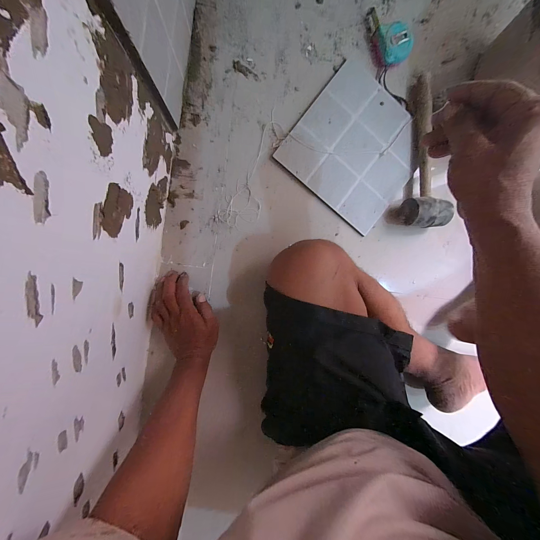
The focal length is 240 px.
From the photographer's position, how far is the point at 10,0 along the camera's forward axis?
15.3 cm

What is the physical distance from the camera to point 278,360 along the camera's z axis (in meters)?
0.422

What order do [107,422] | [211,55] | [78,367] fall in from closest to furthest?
[78,367], [107,422], [211,55]

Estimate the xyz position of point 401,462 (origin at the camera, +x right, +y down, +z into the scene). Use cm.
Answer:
(15.7, 23.0, 28.5)

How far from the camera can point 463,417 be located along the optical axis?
0.547 m

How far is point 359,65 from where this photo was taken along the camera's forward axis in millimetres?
473

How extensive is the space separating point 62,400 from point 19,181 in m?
0.223

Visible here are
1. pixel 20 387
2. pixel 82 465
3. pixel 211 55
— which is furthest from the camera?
pixel 211 55

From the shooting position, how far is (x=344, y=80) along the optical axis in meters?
0.470

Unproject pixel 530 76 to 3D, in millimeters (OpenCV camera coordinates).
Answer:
(405, -301, 371)

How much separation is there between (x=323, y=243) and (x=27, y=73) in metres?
0.356

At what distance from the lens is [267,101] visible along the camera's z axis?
463mm

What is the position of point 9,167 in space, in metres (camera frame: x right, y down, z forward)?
(-0.182, -0.071, 0.167)

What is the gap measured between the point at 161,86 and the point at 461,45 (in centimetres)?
60.3

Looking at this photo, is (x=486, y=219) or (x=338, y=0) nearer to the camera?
(x=486, y=219)

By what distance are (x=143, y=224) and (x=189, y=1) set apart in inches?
15.61

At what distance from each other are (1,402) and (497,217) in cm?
45.7

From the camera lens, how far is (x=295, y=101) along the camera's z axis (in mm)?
466

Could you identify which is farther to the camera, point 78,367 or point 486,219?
point 78,367

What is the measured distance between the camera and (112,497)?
0.266 metres

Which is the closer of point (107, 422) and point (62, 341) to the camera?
point (62, 341)

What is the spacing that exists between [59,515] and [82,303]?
0.816 ft

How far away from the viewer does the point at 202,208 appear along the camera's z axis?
0.467 m
